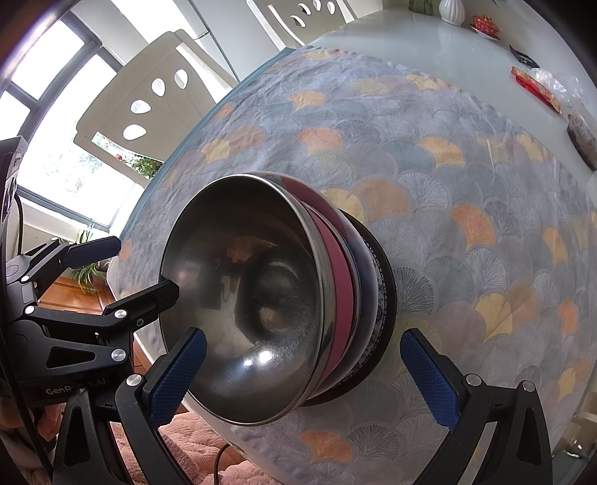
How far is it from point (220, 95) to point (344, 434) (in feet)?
2.343

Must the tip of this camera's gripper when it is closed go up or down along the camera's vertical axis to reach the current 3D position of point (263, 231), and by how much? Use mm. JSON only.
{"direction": "up", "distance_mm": 56}

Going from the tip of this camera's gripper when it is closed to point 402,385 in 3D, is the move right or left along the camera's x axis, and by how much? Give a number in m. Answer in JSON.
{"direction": "right", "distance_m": 0.093}

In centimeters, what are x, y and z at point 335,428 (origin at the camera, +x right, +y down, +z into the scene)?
(3.4, 15.8, 17.6)

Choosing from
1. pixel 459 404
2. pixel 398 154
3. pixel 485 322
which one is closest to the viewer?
pixel 459 404

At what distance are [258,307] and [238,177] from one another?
92 millimetres

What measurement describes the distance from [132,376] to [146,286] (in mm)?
254

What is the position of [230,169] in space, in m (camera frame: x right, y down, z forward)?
(-0.092, -0.123, 0.276)

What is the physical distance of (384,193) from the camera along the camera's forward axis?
0.224 meters

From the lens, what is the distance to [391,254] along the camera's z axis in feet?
0.680

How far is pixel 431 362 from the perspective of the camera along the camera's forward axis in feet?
0.244

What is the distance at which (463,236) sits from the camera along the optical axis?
0.635 ft

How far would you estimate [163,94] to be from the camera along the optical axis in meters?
0.358

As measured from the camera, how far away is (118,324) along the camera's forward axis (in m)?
0.085

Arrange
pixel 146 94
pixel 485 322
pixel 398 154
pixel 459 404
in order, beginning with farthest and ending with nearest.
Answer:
pixel 146 94 > pixel 398 154 > pixel 485 322 > pixel 459 404

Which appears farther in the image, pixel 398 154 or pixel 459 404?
pixel 398 154

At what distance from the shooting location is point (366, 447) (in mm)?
162

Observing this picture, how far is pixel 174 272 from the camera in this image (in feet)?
0.467

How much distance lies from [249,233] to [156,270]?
0.664 feet

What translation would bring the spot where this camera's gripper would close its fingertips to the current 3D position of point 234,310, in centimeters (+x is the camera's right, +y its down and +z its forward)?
(-4.8, -0.2, 2.9)

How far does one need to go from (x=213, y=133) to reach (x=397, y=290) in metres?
0.335

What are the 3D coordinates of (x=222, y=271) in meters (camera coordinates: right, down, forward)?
(-0.054, 0.007, 0.155)

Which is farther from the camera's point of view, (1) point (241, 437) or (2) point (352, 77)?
(2) point (352, 77)

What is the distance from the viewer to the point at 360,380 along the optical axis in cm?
16.3

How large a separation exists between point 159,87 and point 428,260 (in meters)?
0.622

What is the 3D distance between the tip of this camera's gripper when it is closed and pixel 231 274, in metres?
0.064
